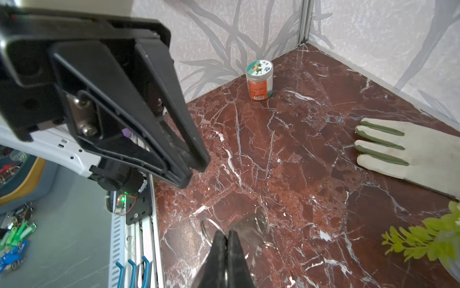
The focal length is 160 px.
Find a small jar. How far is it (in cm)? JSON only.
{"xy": [259, 80], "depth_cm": 48.7}
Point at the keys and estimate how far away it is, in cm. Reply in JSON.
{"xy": [262, 222], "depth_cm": 35.6}
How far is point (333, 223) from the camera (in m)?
0.323
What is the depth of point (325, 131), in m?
0.429
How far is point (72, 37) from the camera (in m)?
0.074
